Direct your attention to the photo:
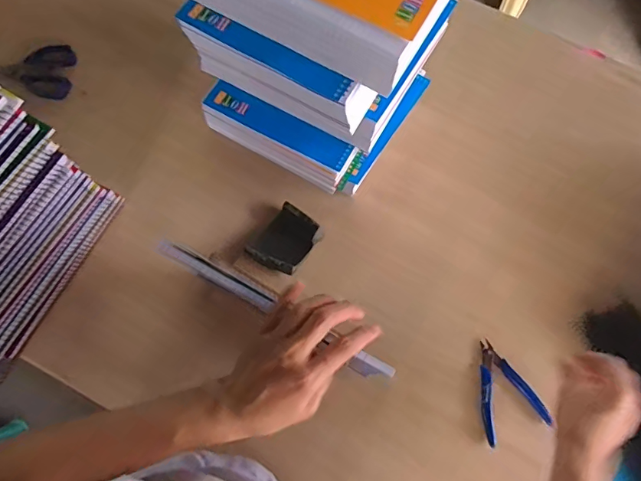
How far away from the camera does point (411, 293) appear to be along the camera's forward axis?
0.65 metres

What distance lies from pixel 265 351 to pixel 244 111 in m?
0.35

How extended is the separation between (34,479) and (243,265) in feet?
1.14

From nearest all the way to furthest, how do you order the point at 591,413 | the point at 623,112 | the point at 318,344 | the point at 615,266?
the point at 318,344 < the point at 591,413 < the point at 615,266 < the point at 623,112

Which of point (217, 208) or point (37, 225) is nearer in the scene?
point (37, 225)

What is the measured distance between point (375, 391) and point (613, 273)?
408mm

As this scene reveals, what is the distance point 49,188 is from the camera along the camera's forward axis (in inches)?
20.07

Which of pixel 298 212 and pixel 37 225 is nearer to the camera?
pixel 37 225

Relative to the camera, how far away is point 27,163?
45.2 cm

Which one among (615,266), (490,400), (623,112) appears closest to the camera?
(490,400)

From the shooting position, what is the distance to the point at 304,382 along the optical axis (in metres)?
0.37

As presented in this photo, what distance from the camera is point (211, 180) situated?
730 millimetres

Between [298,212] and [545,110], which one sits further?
[545,110]

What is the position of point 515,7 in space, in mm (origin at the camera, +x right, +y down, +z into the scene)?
(899, -1079, 2105)

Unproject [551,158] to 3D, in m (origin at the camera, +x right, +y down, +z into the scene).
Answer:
(0.410, -0.145, 0.811)

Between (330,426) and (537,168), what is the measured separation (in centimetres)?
57.2

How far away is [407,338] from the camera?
64.7cm

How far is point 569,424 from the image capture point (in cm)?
48.8

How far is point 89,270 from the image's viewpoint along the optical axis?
666mm

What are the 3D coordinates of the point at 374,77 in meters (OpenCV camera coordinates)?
(0.054, -0.162, 0.449)

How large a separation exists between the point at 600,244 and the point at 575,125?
0.719 ft

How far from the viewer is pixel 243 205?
73.1cm

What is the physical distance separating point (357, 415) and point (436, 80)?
0.60 meters
